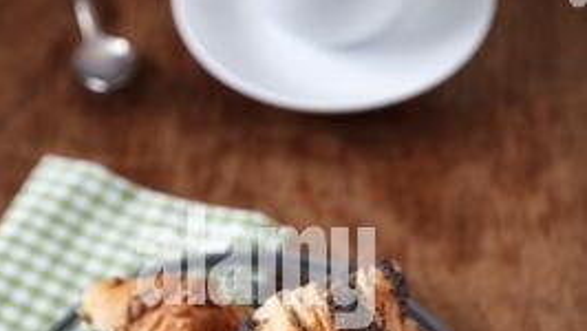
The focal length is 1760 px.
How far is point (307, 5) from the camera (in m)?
0.807
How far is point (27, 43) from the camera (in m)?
0.883
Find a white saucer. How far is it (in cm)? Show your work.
Pixel: (338, 69)
Edges: (184, 40), (493, 14)
Apparent span = sqrt((493 - 184)^2 + (40 - 14)^2) = 310 px
Physical span ≈ 14.8 cm
Distance from the camera = focal length * physical span / apparent span = 1760 * 14.8 / 310 = 84.0 cm
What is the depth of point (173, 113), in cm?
85.1
